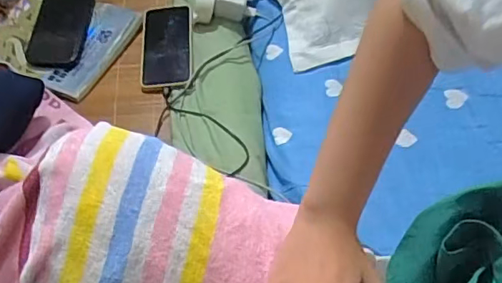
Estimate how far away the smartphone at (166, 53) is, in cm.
78.5
